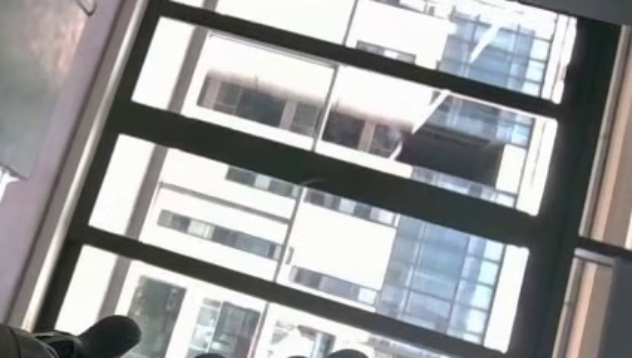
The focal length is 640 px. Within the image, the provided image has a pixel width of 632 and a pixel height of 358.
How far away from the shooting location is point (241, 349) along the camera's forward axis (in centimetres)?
209.5

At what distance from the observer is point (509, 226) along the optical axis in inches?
86.90

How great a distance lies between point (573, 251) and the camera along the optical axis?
86.04 inches

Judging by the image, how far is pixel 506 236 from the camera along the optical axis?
2.20 meters
